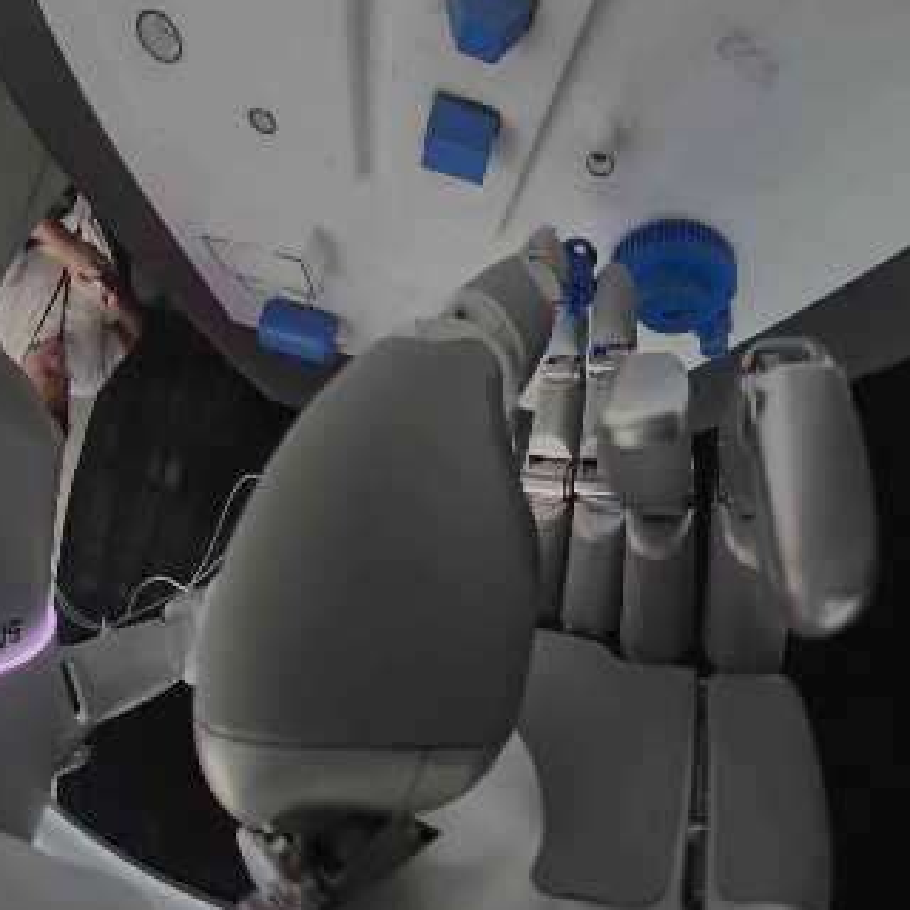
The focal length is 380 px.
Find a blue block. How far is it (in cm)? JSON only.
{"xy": [456, 143], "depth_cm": 10.2}
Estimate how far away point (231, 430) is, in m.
1.43
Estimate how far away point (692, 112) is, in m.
0.10
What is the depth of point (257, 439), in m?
1.46
